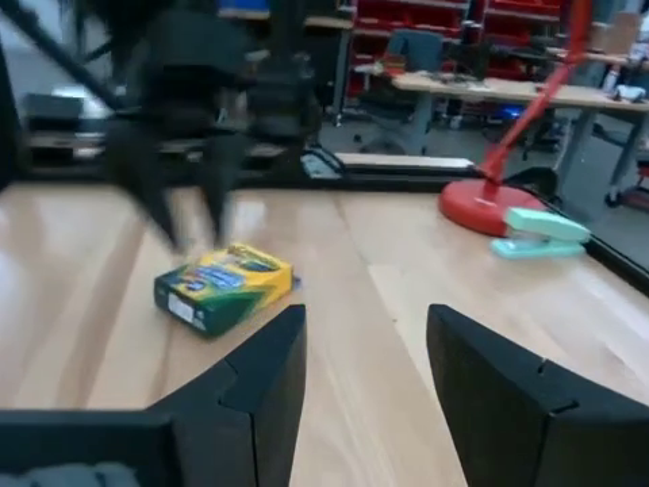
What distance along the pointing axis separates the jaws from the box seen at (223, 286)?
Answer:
0.227 m
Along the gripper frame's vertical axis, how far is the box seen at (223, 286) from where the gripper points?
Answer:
down 0.101 m
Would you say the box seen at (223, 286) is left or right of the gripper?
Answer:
left
